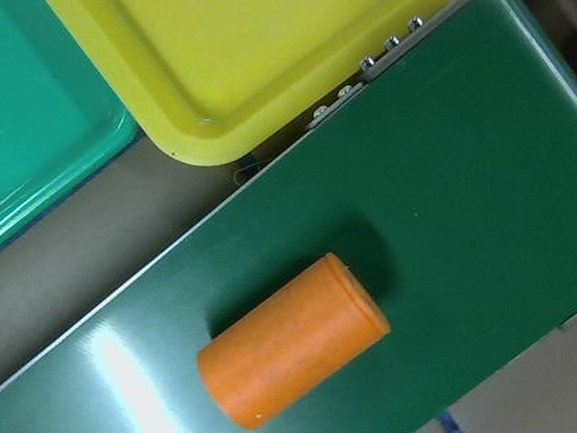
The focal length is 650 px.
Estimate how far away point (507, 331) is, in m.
0.321
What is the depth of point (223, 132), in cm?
34.8
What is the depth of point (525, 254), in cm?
31.5
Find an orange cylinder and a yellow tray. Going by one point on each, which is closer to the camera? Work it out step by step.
Orange cylinder: pixel (321, 320), depth ≈ 29.1 cm
Yellow tray: pixel (221, 21), depth ≈ 36.1 cm
Depths: 29.1 < 36.1
Closer to the camera: orange cylinder
